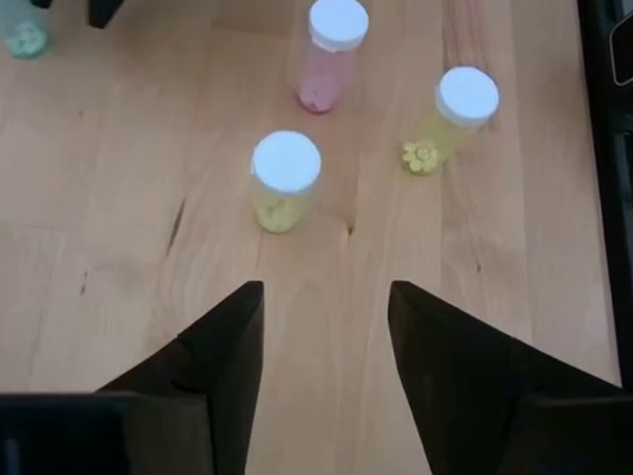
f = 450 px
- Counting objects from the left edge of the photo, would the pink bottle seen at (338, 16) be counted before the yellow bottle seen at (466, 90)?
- yes
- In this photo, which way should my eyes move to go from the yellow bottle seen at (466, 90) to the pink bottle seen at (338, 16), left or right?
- left
